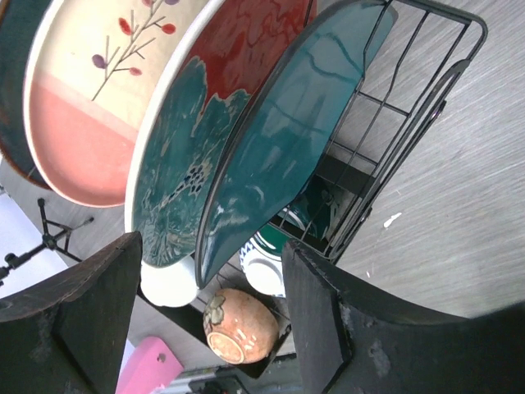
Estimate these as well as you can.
Sideways move to line up with the pink plate at (89, 123), please. [millimetres] Answer in JSON. Use signs: + is right.
=> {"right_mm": -84}
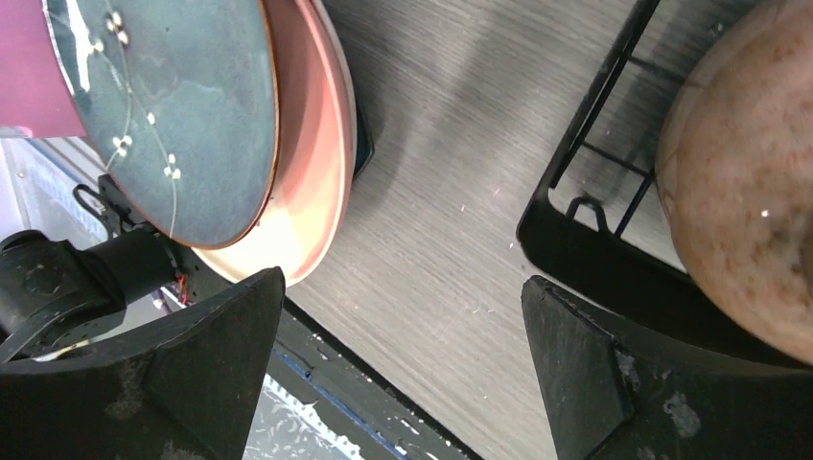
Sideways move to line up with the brown bowl at (748, 192), please. [millimetres] Answer in JSON. Count right as positive.
=> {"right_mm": 90}
